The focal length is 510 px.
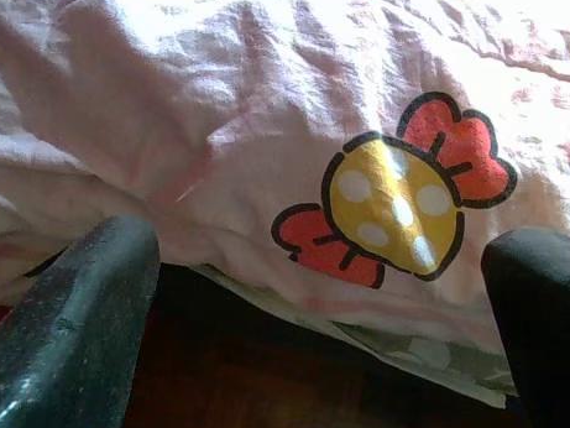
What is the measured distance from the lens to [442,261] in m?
0.224

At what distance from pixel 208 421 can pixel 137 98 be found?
1.500ft

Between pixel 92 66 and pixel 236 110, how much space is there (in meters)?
0.074

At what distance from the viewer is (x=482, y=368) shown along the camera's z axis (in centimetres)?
35.3

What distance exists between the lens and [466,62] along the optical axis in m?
0.227

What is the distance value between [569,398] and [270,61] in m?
0.187

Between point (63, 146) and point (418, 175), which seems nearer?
point (418, 175)

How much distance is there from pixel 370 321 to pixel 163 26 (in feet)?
0.570

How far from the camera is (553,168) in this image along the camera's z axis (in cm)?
21.5

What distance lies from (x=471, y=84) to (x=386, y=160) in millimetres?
53

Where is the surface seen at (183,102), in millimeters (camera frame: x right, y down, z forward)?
(-47, -52, 231)

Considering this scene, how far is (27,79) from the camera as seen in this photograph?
0.244 meters

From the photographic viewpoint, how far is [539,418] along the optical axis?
80 mm

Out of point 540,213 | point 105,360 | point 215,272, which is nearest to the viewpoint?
point 105,360

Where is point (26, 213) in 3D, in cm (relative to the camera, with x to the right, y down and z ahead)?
(-13.7, 0.0, 26.1)

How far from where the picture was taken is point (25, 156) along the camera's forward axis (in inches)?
9.81

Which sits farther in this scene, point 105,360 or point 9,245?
point 9,245

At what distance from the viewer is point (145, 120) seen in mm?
239

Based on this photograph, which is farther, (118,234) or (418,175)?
(418,175)

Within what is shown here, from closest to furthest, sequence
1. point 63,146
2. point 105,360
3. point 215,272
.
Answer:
point 105,360 < point 63,146 < point 215,272

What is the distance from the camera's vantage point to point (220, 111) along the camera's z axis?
0.752ft

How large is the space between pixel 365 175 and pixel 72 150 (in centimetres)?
14.7

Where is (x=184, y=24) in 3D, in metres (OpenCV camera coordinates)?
(-0.047, -0.089, 0.233)
